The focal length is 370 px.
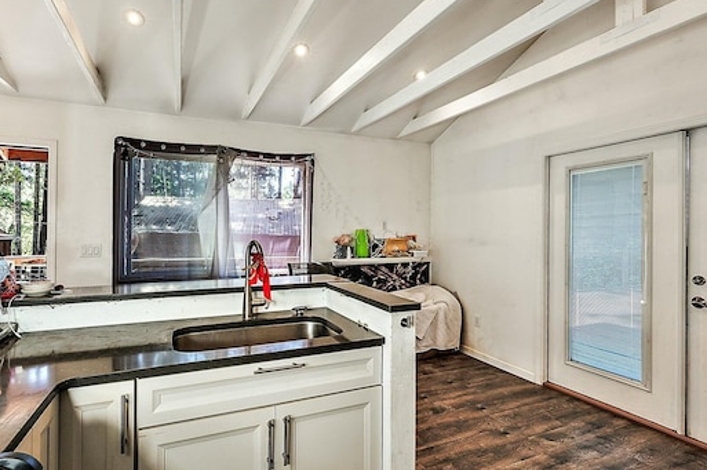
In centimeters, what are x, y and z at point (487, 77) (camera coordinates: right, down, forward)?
(135, -161, 410)

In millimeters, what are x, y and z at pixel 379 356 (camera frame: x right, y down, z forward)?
(103, 521, 1589)

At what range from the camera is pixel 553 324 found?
3463 mm

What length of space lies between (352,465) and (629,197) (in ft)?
9.24

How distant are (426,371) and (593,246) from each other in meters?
1.80

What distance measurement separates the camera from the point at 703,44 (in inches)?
104

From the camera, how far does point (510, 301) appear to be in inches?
150

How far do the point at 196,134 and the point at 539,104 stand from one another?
3229 mm

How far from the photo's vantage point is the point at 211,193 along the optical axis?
11.9 feet

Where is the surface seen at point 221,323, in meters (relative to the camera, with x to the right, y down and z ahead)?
(-0.67, 0.44, 1.79)

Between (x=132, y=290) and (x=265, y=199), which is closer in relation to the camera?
(x=132, y=290)

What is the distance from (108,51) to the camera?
108 inches

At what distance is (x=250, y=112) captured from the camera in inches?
137

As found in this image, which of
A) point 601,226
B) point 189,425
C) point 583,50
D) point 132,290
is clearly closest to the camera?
point 189,425

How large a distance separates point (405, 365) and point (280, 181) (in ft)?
9.61

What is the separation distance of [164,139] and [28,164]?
1132mm

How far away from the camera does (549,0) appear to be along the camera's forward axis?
2220mm

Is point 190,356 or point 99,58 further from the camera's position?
point 99,58

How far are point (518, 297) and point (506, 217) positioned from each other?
79 cm

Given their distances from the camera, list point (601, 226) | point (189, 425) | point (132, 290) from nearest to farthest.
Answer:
point (189, 425), point (132, 290), point (601, 226)

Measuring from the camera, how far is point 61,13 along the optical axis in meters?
2.07

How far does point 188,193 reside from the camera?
3.57 metres

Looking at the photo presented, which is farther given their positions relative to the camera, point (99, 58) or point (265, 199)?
point (265, 199)
